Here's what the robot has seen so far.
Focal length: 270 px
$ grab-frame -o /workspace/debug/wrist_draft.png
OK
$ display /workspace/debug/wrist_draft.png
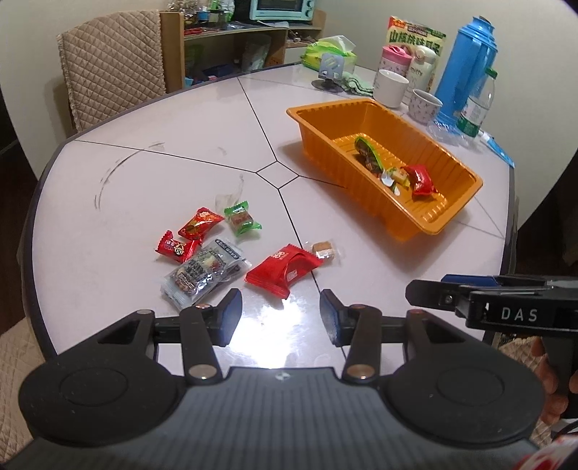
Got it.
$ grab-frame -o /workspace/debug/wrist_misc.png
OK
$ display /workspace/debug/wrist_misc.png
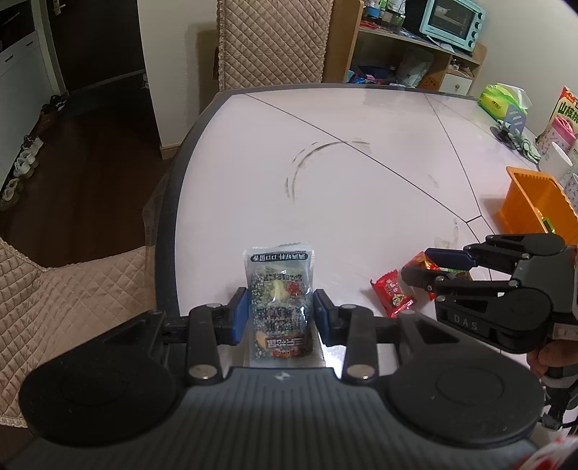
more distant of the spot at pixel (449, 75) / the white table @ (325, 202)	The spot at pixel (449, 75).
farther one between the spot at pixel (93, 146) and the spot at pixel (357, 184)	The spot at pixel (93, 146).
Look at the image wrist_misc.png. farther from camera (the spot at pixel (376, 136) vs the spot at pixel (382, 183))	The spot at pixel (376, 136).
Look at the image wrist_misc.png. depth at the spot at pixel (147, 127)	1.529 meters.
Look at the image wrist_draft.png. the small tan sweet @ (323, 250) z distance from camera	0.289 meters.
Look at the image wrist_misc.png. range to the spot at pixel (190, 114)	1.242 meters.
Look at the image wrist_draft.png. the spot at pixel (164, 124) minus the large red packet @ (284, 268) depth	0.194 meters.
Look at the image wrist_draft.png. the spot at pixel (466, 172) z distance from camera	0.359 meters.
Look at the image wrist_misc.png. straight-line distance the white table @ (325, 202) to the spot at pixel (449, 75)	1.297 meters.
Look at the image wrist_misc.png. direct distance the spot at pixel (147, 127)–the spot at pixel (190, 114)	0.512 meters.
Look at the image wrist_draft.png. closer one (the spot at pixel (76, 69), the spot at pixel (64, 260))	The spot at pixel (64, 260).
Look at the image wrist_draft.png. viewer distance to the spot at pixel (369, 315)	0.093 meters.
